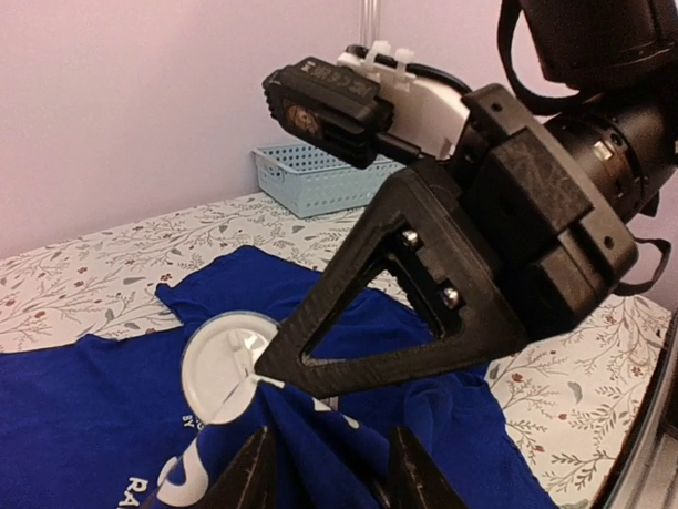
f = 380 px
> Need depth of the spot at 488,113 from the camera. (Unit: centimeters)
8.8 cm
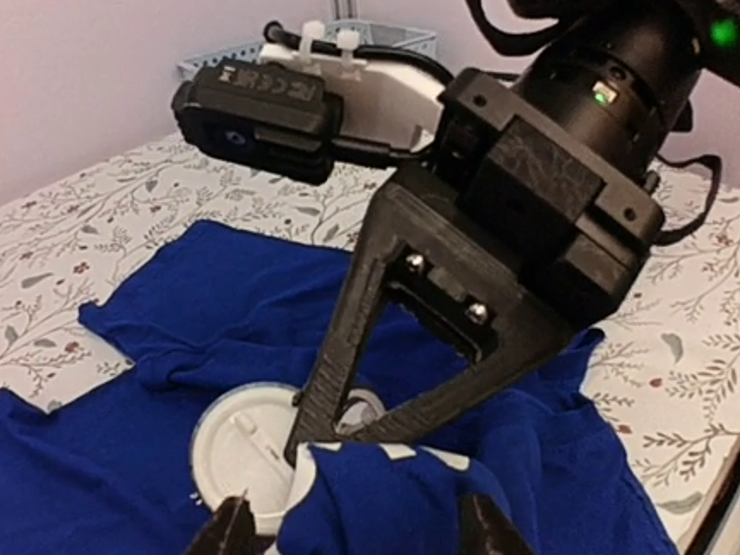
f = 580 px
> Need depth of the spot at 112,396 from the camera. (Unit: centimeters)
34.1 cm
